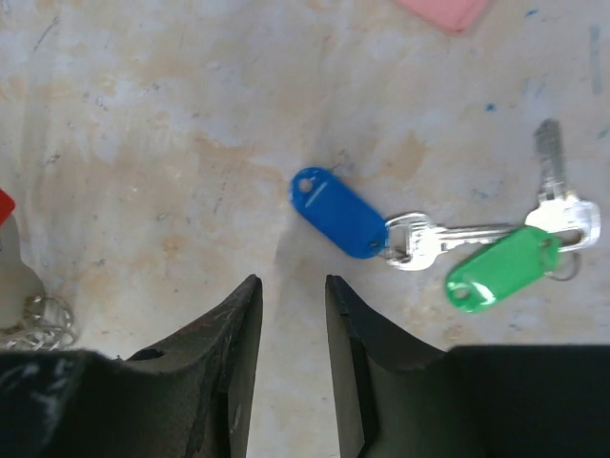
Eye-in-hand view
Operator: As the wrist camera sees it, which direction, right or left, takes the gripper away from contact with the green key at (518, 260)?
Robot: Left
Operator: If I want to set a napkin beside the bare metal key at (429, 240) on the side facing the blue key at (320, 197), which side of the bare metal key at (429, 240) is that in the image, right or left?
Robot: Left
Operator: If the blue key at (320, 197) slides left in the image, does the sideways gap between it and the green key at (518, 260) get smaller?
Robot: No
